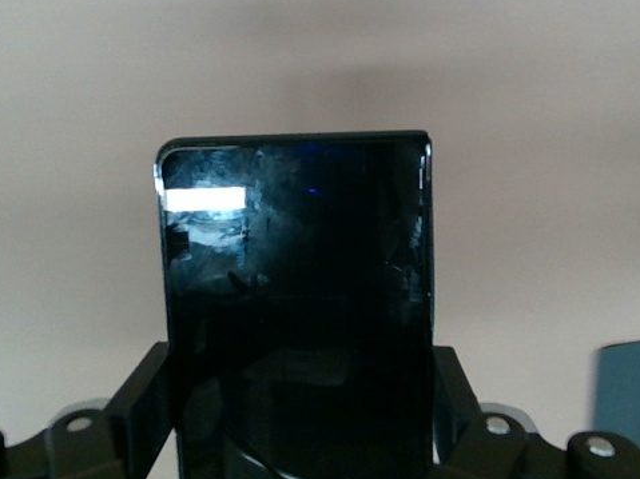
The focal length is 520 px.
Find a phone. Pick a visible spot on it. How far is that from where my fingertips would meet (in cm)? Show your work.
Where the fingertips would meet: at (304, 364), depth ≈ 16.4 cm
Phone: at (295, 235), depth ≈ 13.0 cm
Ahead = object depth - fingertip depth = 13.0 - 16.4 = -3.4 cm
Right of the fingertips ≈ 0.0 cm
Down from the fingertips ≈ -4.5 cm
Distance = √(ahead² + right² + down²) = √((-3.4)² + 0.0² + (-4.5)²) = 5.6 cm
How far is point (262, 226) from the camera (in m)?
0.13
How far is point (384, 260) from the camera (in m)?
0.13
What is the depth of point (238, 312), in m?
0.13
